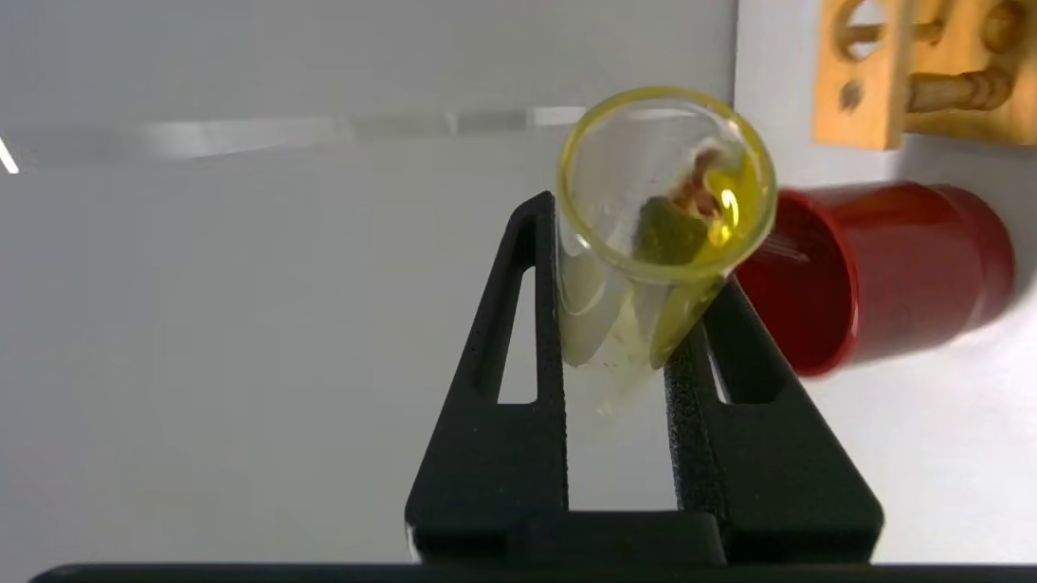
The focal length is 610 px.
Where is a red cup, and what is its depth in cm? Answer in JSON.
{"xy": [878, 276], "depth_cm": 22.8}
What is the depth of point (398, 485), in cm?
45.2
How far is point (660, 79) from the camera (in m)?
0.421
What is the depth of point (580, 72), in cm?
40.5
